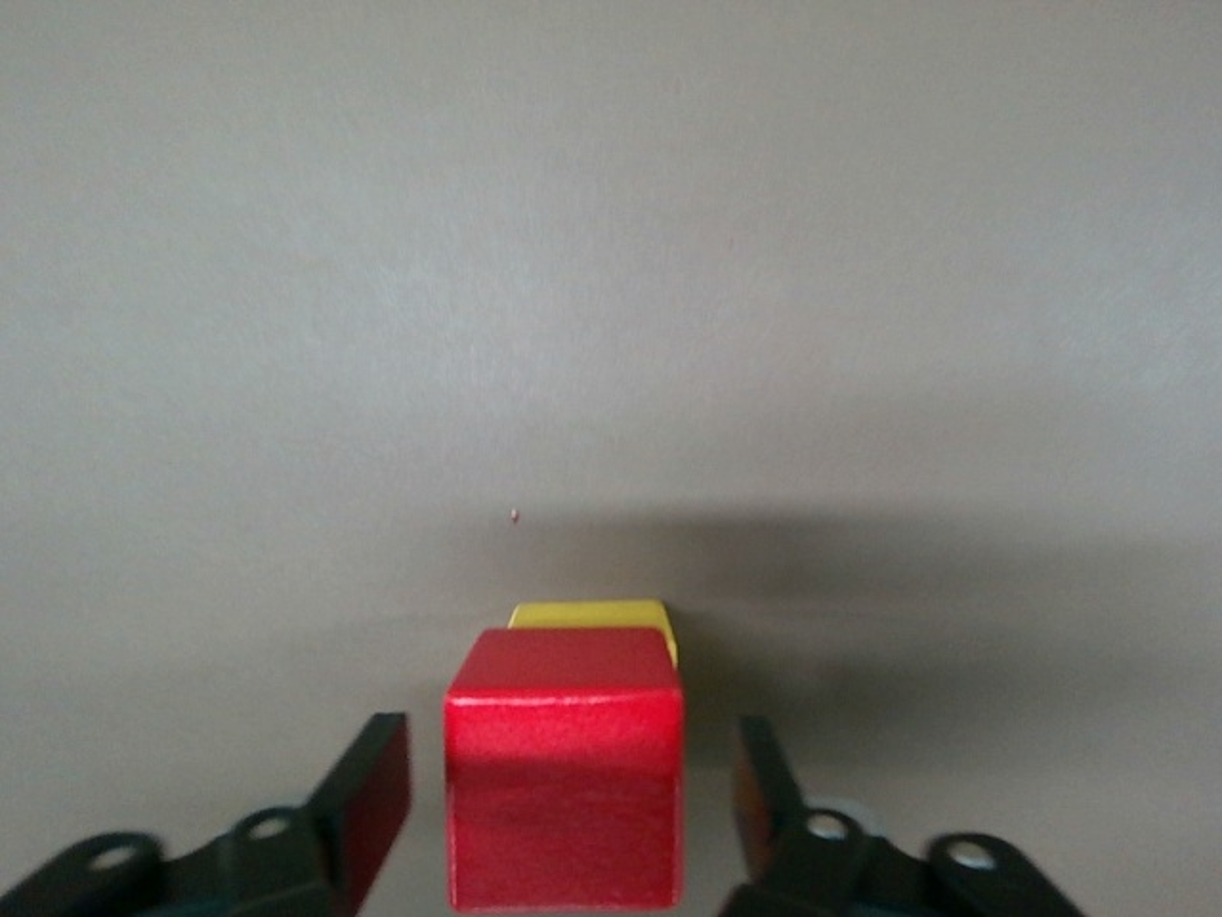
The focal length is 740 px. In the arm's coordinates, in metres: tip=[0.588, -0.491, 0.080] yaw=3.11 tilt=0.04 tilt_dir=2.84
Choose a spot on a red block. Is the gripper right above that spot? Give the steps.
Red block: at (562, 717)
Going straight down, the gripper lands at: (570, 746)
Gap right in the picture ≈ 0.000 m
Gap up in the picture ≈ 0.014 m
Picture right, in the arm's axes = (cos(yaw), sin(yaw)) = (cos(3.11), sin(3.11)) = (-1.000, 0.032)
Picture up, in the arm's axes = (-sin(yaw), cos(yaw)) = (-0.032, -1.000)
Move = gap right × picture right + gap up × picture up = 0.000 × (-1.000, 0.032) + 0.014 × (-0.032, -1.000) = (0.000, -0.014) m
Goal = tip + move = (0.588, -0.491) + (0.000, -0.014) = (0.588, -0.505) m
Distance to move = √(0.000² + (-0.014)²) = 0.014 m
Lined up (within 0.02 m)? 0.014 < 0.02, so yes
